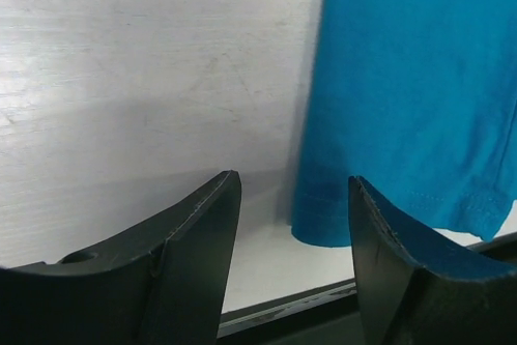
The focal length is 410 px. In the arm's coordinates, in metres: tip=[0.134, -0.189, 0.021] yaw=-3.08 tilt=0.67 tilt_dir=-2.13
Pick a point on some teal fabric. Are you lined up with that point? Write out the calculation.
Teal fabric: pixel (477, 80)
Spot straight below the gripper: (282, 172)
Gap right in the image ≈ 0.089 m
Gap up in the image ≈ 0.030 m
Image right, in the arm's axes = (cos(yaw), sin(yaw)) = (cos(-3.08), sin(-3.08)) = (-0.998, -0.062)
Image up, in the arm's axes = (-sin(yaw), cos(yaw)) = (0.062, -0.998)
Move = gap right × image right + gap up × image up = 0.089 × (-0.998, -0.062) + 0.030 × (0.062, -0.998) = (-0.087, -0.035) m
New position = tip + move = (0.134, -0.189) + (-0.087, -0.035) = (0.047, -0.224) m
Length of the move = √((-0.087)² + (-0.035)²) = 0.094 m
Lined up (within 0.02 m)? 0.094 ≥ 0.02, so no
